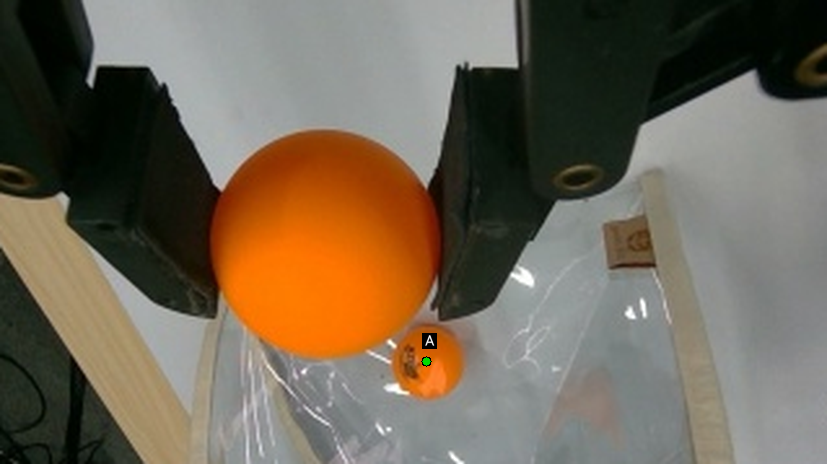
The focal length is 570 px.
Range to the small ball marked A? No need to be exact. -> around 30 cm
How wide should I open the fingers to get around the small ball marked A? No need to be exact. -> around 4 cm
